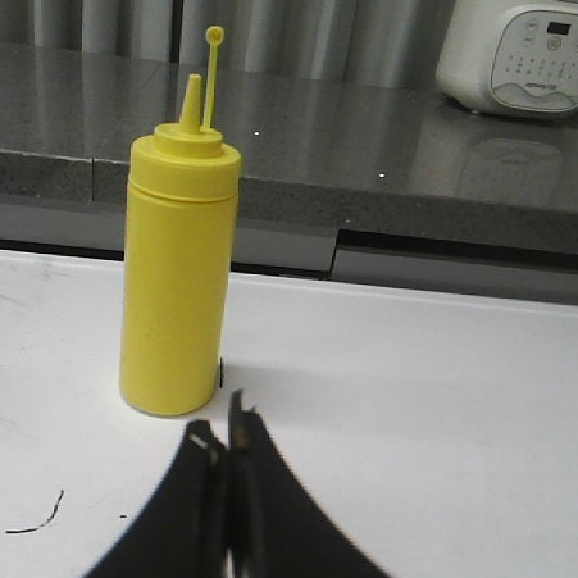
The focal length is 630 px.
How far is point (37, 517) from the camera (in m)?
0.316
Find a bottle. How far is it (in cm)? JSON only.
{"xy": [185, 172], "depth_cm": 31.7}
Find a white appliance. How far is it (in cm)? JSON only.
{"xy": [515, 57], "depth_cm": 86.8}
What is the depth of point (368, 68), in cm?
114.5
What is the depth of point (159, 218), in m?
0.327
